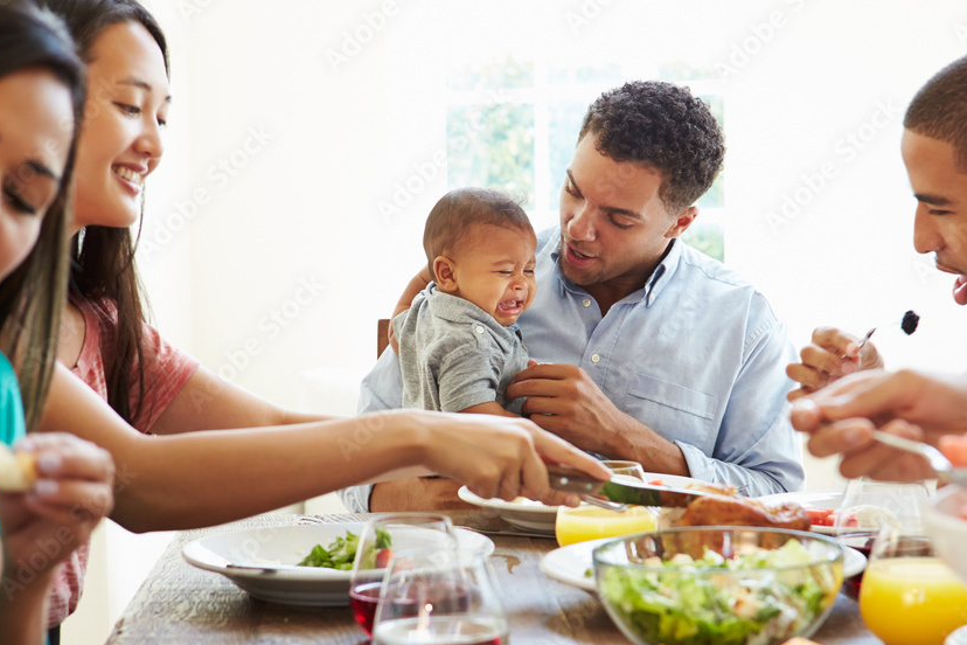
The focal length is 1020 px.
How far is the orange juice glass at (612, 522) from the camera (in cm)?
131.4
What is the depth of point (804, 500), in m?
1.559
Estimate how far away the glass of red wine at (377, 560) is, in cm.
91.9
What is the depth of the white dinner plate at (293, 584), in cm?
119.9
